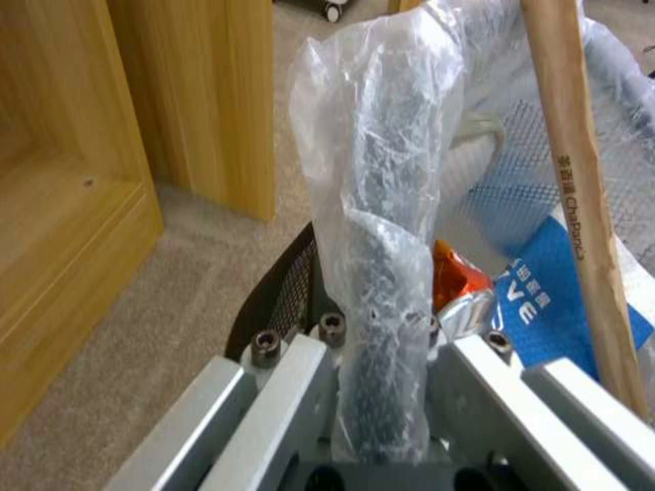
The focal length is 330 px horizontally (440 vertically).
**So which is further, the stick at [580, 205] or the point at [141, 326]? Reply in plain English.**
Measured from the camera, the farther of the stick at [580, 205] and the point at [141, 326] is the point at [141, 326].

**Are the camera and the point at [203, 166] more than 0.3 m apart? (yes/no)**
Yes.

